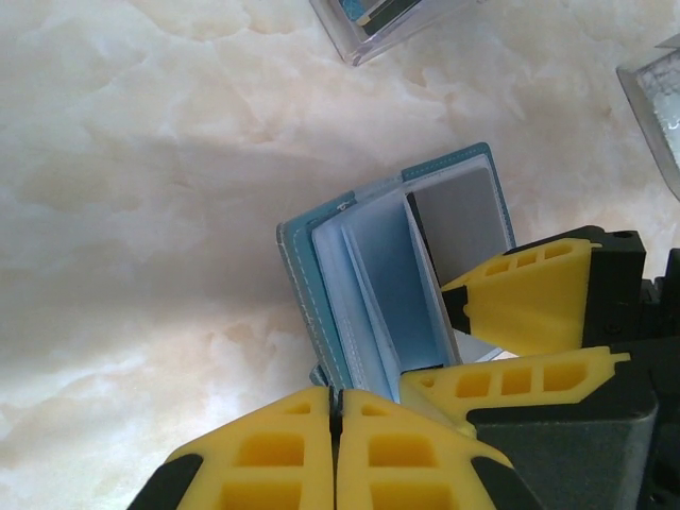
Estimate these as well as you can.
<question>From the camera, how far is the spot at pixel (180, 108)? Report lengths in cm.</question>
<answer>About 15.1 cm.</answer>
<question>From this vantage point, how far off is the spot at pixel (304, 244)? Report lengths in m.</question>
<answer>The spot at pixel (304, 244) sits about 0.115 m away.</answer>
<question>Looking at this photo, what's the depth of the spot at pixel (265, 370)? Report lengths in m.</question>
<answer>Approximately 0.162 m.</answer>
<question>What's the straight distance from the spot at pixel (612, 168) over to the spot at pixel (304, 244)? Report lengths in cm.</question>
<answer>Looks like 25.1 cm.</answer>
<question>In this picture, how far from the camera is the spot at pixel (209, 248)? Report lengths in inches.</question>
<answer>That's 6.1 in.</answer>
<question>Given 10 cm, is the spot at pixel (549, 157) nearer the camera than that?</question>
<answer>no</answer>
